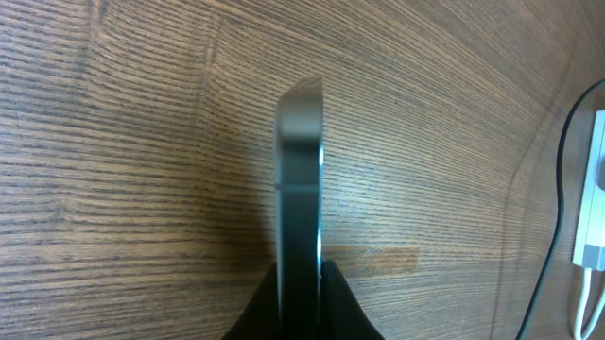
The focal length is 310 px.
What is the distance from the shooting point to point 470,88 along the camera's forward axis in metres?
0.219

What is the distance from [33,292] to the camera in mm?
92

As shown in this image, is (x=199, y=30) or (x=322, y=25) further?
(x=322, y=25)

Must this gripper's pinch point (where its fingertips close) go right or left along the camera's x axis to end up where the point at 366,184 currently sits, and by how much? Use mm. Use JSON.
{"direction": "right", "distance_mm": 35}

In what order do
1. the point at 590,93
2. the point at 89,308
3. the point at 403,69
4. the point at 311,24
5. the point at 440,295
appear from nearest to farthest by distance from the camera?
1. the point at 89,308
2. the point at 311,24
3. the point at 403,69
4. the point at 440,295
5. the point at 590,93

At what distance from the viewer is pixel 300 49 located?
0.137 meters

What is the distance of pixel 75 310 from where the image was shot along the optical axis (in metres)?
0.099

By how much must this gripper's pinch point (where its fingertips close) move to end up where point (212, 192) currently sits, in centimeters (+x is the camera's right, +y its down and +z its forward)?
(-3.5, -2.5, 2.5)

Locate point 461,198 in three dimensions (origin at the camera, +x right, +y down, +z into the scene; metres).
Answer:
(0.117, 0.021, 0.225)

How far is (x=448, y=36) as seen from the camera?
19.9 centimetres

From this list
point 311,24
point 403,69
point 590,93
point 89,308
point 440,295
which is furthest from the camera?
point 590,93

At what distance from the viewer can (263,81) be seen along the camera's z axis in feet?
0.422

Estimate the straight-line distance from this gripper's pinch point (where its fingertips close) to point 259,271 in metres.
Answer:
0.045

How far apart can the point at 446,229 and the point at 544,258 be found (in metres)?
0.207

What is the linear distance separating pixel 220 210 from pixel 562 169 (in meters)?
0.393

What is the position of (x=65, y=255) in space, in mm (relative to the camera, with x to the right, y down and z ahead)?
(-75, 27, 96)

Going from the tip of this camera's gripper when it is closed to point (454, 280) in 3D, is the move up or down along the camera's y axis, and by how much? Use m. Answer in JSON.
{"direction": "down", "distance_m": 0.049}

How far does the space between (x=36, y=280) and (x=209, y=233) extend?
5.3 cm

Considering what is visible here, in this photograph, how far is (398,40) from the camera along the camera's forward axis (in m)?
0.173

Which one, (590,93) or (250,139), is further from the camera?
(590,93)

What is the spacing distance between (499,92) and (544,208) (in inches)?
6.37

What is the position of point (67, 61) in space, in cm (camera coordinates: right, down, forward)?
(-7.2, -3.3, 9.2)

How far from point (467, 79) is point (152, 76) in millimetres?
205

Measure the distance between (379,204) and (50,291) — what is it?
0.485 ft

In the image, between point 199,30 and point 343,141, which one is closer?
point 199,30

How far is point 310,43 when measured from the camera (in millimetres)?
140

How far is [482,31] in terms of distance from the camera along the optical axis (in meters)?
0.222
